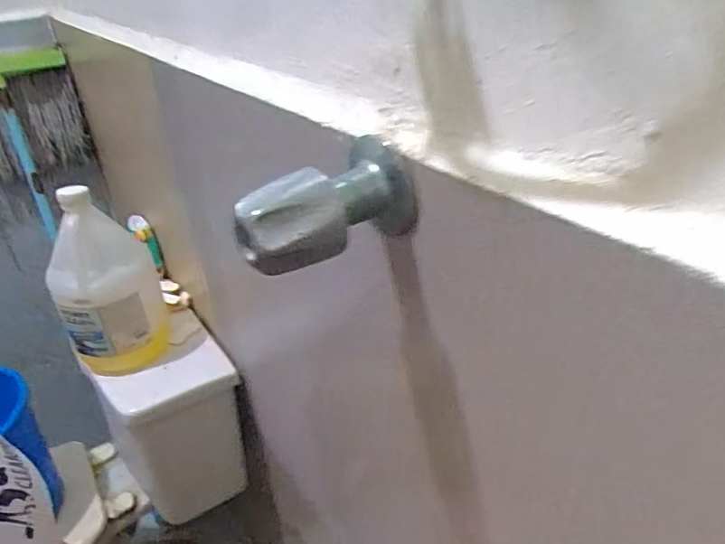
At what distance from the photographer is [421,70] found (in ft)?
1.114

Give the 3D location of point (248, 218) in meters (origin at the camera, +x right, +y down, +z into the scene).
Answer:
(-0.064, -0.030, 0.317)

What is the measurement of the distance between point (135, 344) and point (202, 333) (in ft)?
0.479

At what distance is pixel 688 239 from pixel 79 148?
124.6cm

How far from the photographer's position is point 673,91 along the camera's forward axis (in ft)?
0.754

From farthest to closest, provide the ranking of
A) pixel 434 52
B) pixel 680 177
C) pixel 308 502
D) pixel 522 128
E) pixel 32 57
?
pixel 32 57
pixel 308 502
pixel 434 52
pixel 522 128
pixel 680 177

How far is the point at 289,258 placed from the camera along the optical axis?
331 millimetres

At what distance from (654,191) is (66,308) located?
2.563ft

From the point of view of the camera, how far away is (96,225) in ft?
2.595

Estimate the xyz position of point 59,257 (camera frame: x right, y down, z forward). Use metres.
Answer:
(-0.426, -0.021, 0.792)

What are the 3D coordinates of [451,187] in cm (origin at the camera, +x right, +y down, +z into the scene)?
(5.1, -4.8, 32.3)

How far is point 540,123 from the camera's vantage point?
0.286m

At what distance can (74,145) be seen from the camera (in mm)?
1201

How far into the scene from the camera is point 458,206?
12.77 inches

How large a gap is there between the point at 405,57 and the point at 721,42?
0.590ft

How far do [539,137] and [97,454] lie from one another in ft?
3.725

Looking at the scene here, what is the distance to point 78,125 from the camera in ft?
3.899

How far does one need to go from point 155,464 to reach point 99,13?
69.4 cm

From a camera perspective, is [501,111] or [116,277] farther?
[116,277]

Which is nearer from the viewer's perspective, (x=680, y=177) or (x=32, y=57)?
(x=680, y=177)

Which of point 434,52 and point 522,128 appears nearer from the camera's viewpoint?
point 522,128

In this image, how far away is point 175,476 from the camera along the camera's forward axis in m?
0.944

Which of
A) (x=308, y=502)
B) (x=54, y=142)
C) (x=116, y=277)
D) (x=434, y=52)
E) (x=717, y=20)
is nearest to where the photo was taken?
(x=717, y=20)
